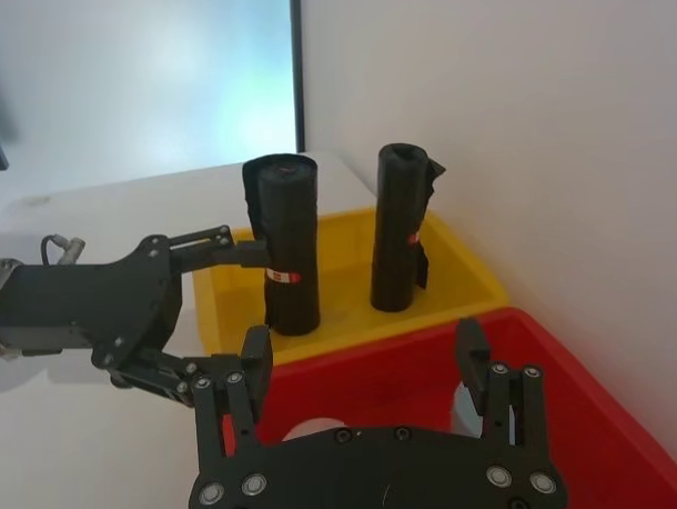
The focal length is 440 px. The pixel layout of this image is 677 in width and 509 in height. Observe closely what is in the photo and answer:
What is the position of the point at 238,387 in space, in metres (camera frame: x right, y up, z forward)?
(-0.033, -0.044, 0.144)

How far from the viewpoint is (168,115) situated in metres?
0.883

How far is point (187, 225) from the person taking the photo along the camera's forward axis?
22.07 inches

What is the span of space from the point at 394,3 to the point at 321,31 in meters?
0.266

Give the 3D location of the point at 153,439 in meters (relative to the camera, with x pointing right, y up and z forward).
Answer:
(-0.138, -0.139, 0.328)

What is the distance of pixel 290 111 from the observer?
3.072 feet

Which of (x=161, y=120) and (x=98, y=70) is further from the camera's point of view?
(x=161, y=120)

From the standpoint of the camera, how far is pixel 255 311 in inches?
17.02

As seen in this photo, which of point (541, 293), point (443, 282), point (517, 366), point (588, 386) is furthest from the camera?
point (443, 282)

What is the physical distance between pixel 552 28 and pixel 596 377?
0.261 m

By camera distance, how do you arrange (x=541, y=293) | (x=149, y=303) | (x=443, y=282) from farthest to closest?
(x=443, y=282)
(x=541, y=293)
(x=149, y=303)

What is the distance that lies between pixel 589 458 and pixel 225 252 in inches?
10.57

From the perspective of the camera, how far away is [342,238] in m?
0.466

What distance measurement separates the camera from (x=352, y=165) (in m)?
0.716

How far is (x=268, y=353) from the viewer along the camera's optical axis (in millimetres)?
162

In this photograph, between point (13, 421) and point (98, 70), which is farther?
point (98, 70)

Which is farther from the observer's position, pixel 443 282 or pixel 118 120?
pixel 118 120

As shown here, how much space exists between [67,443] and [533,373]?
340 mm

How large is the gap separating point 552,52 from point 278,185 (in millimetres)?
221

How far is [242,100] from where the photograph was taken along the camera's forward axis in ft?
2.960

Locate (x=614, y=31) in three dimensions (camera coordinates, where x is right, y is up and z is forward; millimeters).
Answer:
(172, 139, 266)

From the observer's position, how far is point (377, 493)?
0.339ft

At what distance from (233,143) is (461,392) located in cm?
81.8
